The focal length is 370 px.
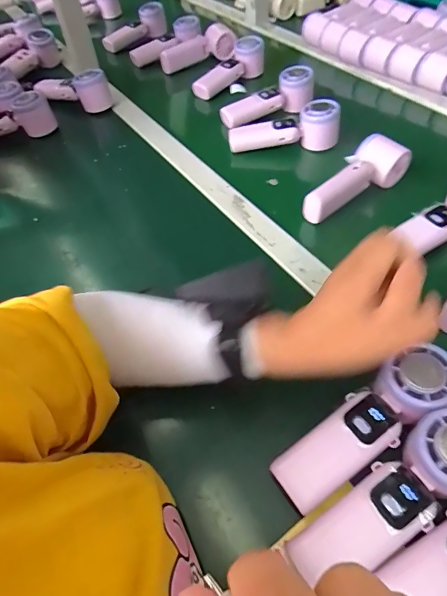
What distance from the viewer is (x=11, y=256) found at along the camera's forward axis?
19.95 inches

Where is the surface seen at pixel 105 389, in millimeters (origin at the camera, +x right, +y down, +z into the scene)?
(-90, 70, 286)

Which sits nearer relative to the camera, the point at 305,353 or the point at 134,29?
the point at 305,353

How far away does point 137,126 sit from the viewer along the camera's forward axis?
0.749 metres

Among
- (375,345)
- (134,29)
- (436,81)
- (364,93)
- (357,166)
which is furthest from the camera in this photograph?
(134,29)

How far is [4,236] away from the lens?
51.3 centimetres

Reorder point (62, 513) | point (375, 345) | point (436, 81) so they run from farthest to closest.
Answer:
point (436, 81) > point (375, 345) > point (62, 513)

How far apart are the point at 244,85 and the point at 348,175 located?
1.273 feet

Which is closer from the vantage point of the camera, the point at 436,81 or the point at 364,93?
the point at 436,81

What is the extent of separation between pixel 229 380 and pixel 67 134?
600mm

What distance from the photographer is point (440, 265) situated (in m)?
0.477

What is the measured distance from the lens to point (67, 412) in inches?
9.84

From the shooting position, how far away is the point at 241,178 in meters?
0.629

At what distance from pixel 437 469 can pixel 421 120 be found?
657mm

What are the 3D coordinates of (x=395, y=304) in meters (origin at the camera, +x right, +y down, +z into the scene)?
(0.112, 0.004, 0.245)

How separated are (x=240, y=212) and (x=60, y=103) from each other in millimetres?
462

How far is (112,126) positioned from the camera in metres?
0.653

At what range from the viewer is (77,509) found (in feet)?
0.636

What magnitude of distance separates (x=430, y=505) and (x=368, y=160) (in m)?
0.406

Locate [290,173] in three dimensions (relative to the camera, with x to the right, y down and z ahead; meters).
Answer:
(0.112, -0.207, 0.621)

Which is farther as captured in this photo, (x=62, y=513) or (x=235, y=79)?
(x=235, y=79)

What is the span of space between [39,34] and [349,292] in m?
0.888

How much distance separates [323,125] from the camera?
0.545 metres
